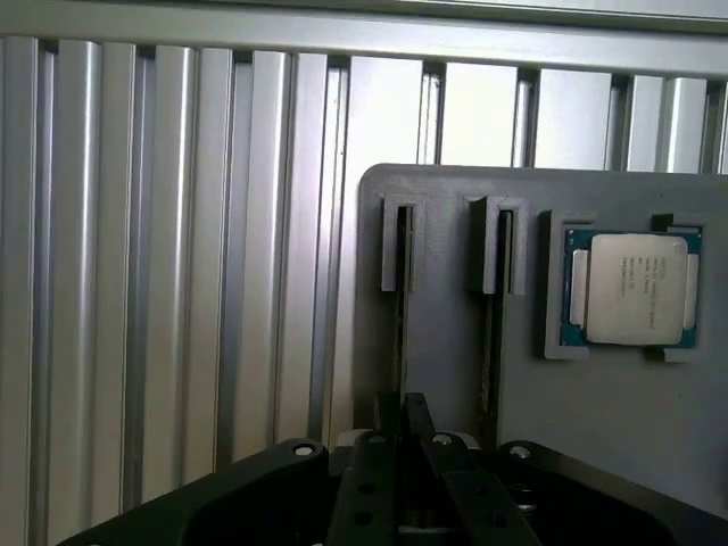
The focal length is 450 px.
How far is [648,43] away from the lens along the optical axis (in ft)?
0.61

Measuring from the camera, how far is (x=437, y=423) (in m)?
0.18

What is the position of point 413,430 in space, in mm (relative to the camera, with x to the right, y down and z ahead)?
(14, 41, 120)

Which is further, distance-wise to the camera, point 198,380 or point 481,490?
point 198,380

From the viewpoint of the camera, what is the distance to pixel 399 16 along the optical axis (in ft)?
0.61

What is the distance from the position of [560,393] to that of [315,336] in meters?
0.10

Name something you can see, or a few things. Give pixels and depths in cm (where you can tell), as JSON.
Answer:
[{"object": "processor chip", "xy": [633, 286], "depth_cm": 16.8}, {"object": "grey holder", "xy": [444, 363], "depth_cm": 18.2}, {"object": "ram", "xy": [399, 307]}]

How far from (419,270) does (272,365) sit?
0.07m

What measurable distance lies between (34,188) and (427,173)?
0.535ft

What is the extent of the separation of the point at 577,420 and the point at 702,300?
2.64 inches

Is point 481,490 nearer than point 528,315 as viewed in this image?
Yes

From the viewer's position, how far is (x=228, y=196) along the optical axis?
0.614 ft

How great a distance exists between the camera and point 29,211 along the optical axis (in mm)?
185

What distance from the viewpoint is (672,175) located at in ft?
0.59

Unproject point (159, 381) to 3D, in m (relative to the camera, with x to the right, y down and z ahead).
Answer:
(-0.086, 0.044, 0.188)

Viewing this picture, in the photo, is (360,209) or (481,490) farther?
(360,209)

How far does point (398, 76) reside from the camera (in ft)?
0.61

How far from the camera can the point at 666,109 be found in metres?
0.19
